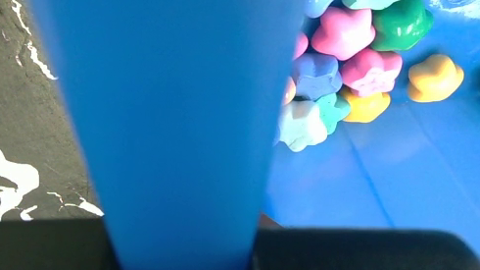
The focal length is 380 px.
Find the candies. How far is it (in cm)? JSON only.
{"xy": [345, 34], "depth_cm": 14.0}
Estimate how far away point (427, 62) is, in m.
0.17
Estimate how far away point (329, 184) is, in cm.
16.1
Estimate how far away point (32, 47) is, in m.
0.15
